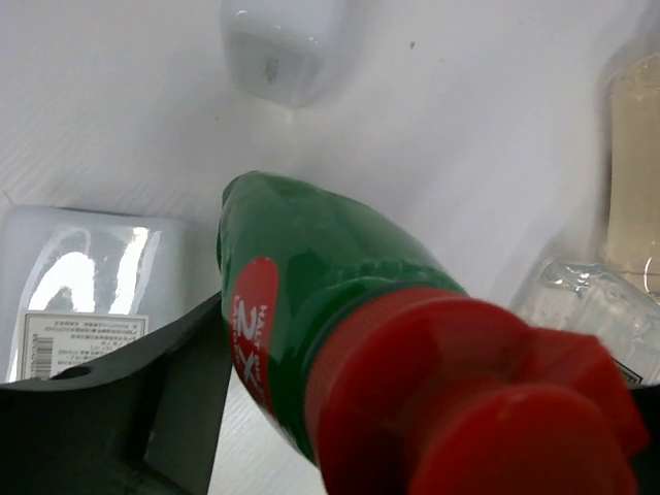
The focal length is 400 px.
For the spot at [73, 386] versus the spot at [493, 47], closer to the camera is the spot at [73, 386].
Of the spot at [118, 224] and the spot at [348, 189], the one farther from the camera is the spot at [348, 189].
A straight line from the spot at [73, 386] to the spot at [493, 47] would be 11.1 inches long.
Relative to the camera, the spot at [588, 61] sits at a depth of 10.6 inches.
